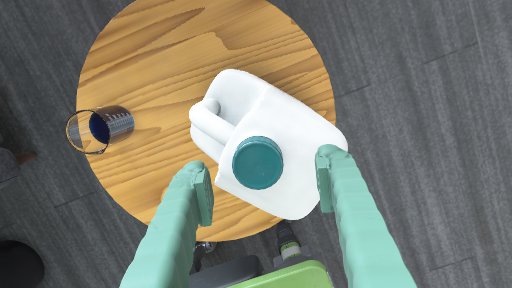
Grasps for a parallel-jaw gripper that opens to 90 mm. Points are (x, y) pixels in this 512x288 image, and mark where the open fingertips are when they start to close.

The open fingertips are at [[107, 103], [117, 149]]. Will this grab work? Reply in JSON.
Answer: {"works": true}

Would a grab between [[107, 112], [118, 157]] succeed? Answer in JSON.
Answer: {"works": false, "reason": "finger_hits_object"}

